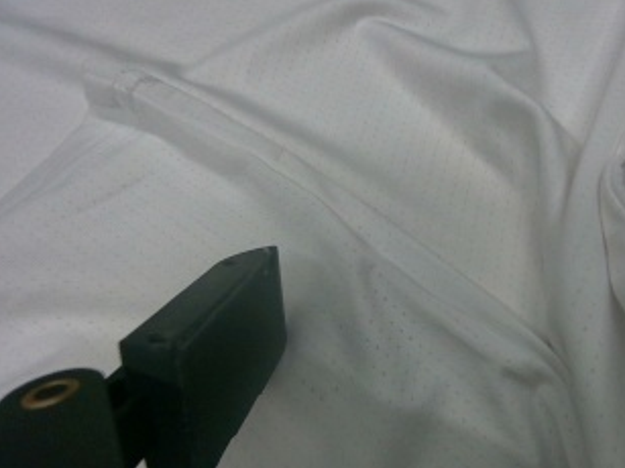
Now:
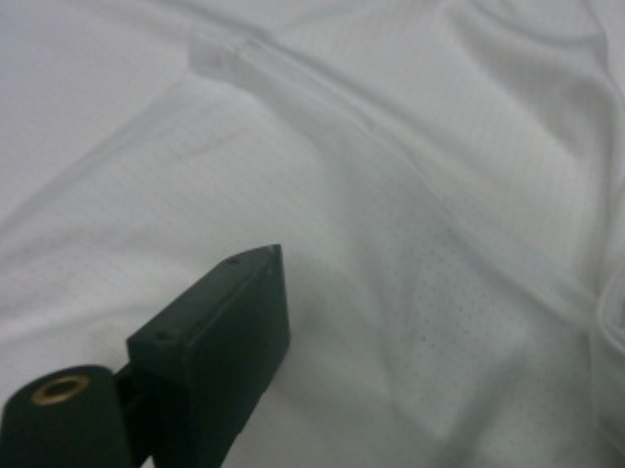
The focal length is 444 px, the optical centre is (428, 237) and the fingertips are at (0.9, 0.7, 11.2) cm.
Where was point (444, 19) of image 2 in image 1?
[363, 37]
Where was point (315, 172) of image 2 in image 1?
[226, 210]
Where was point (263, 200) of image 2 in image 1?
[174, 243]
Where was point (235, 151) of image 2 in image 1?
[140, 195]
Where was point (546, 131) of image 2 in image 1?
[472, 149]
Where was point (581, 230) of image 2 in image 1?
[514, 258]
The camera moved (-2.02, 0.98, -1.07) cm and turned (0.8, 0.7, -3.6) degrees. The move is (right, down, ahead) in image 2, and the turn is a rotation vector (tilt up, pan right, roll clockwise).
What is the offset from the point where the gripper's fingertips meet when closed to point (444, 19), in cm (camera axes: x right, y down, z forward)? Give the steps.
Same point in image 1: (363, 37)
Lens distortion: small
Corrected for the turn = (363, 37) rotated by (-0.8, -0.7, 3.6) degrees = (370, 40)
Parallax in x = 370 − 444 = -74 px
Pixels from centre = 370 − 428 = -58 px
Depth = (focal length × move right − pixels from centre × move ahead) ÷ parallax = (444 × (-2.02) − (-58) × (-1.07)) ÷ (-74) = (-896.88 − 62.06) ÷ (-74) = -958.94 ÷ (-74) = 13.0 cm
Right of the camera = (x − centre x) × depth ÷ focal length = (444 − 428) × 13.0 ÷ 444 = 0.5 cm
Down from the camera = (y − centre y) × depth ÷ focal length = (19 − 237) × 13.0 ÷ 444 = -6.4 cm
From the fingertips = (right, down, depth) − fingertips = (0.5, -6.4, 13.0) − (0.9, 0.7, 11.2) = (-0.4, -7.1, 1.8) cm
Would closing now pinch that exact spot? no
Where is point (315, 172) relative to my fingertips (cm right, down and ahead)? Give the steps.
Same point in image 1: (226, 210)
Lens distortion: small
Corrected for the turn = (226, 210) rotated by (-0.8, -0.7, 3.6) degrees = (222, 203)
Parallax in x = 222 − 315 = -93 px
Pixels from centre = 222 − 428 = -206 px
Depth = (focal length × move right − pixels from centre × move ahead) ÷ parallax = (444 × (-2.02) − (-206) × (-1.07)) ÷ (-93) = (-896.88 − 220.42) ÷ (-93) = -1117.3 ÷ (-93) = 12.0 cm
Right of the camera = (x − centre x) × depth ÷ focal length = (315 − 428) × 12.0 ÷ 444 = -3.1 cm
Down from the camera = (y − centre y) × depth ÷ focal length = (172 − 237) × 12.0 ÷ 444 = -1.8 cm
From the fingertips = (right, down, depth) − fingertips = (-3.1, -1.8, 12.0) − (0.9, 0.7, 11.2) = (-4.0, -2.5, 0.8) cm
Would closing now pinch that exact spot? no
